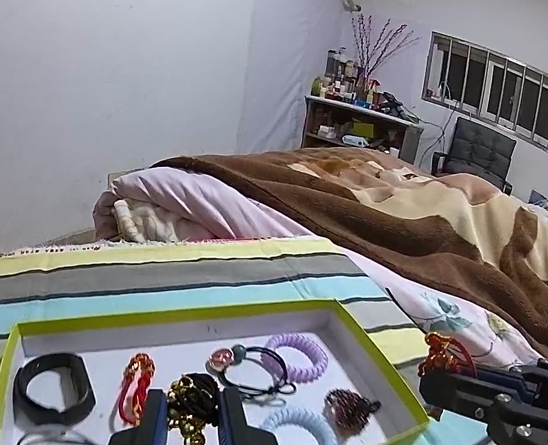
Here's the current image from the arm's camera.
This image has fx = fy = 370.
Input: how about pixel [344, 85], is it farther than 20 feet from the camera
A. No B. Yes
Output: A
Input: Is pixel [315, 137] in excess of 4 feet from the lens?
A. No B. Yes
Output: B
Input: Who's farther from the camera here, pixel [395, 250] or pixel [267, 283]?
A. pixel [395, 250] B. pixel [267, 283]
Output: A
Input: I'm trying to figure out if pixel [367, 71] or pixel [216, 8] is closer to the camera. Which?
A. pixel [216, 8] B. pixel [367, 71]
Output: A
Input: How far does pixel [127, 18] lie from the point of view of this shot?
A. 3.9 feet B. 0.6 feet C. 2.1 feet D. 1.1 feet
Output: A
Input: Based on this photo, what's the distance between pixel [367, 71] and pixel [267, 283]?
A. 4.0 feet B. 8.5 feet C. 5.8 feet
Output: B
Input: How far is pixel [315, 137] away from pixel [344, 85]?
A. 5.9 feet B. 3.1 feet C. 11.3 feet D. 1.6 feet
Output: D
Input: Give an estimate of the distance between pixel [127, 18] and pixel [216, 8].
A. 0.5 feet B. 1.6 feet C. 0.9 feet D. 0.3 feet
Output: B
